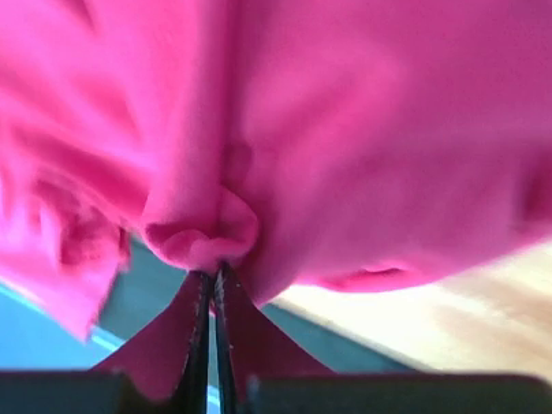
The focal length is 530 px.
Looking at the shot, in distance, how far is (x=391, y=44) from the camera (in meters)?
0.142

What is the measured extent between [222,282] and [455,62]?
0.083 metres

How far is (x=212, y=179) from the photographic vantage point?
0.168 meters

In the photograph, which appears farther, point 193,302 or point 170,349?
point 193,302

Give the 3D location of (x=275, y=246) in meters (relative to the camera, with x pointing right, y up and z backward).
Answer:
(-0.001, -0.013, -0.182)

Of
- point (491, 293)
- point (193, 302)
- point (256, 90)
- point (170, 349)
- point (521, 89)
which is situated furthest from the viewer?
point (491, 293)

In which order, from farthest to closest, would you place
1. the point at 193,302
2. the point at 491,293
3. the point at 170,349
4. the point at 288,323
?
1. the point at 288,323
2. the point at 491,293
3. the point at 193,302
4. the point at 170,349

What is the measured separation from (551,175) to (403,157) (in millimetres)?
40

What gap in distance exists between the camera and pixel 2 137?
22.7 cm

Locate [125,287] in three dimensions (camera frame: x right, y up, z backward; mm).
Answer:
(-86, -46, -294)

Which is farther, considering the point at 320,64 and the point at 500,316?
the point at 500,316

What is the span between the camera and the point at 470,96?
14.5 cm

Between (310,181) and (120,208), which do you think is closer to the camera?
(310,181)

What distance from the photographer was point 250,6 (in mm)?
149

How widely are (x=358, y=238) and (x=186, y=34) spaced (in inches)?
3.38

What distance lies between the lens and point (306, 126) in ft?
0.536

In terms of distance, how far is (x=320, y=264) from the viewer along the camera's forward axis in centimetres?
19.1

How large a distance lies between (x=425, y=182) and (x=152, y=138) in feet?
0.299

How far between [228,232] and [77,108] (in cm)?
7.9

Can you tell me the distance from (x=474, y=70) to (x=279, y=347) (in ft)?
0.312

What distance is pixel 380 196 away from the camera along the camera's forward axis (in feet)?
0.559

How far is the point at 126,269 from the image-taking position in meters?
0.283

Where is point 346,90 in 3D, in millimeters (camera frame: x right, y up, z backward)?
(20, 33, -153)
